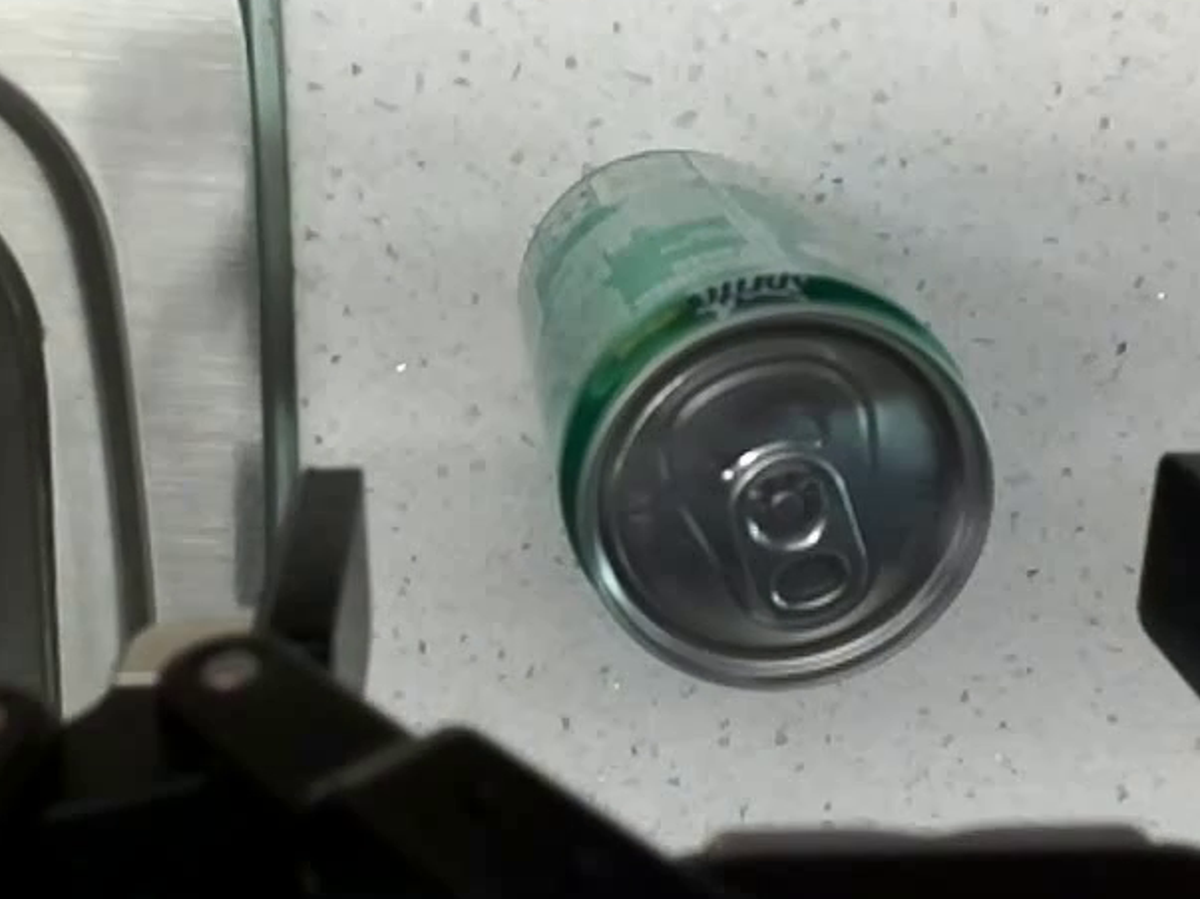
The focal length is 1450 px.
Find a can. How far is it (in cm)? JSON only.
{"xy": [757, 410], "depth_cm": 18.4}
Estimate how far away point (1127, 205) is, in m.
0.284
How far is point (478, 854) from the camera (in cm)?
8.6
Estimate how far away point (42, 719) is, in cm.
10.8
